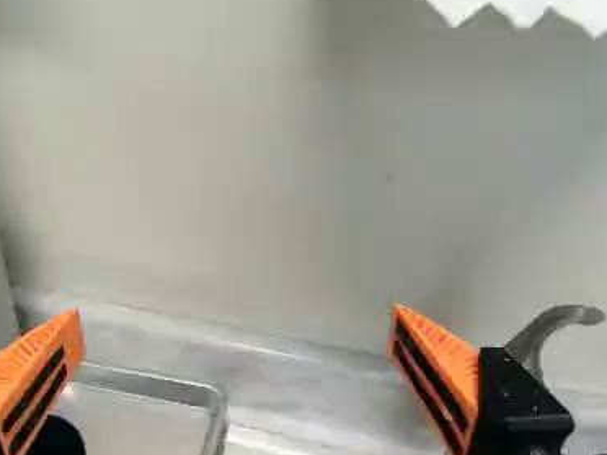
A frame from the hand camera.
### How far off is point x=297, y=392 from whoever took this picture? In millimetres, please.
455 mm

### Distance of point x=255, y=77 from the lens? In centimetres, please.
34.5 cm

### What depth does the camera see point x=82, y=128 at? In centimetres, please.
37.0 cm

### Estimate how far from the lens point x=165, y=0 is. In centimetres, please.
32.3 cm

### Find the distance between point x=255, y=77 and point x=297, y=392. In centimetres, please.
34.3 cm

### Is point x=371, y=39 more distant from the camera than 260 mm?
Yep

